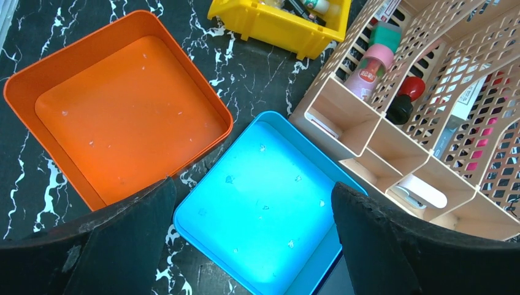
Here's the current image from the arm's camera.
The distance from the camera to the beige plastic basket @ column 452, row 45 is 17.6 inches.
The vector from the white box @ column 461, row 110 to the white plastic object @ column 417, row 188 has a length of 5.9 inches.
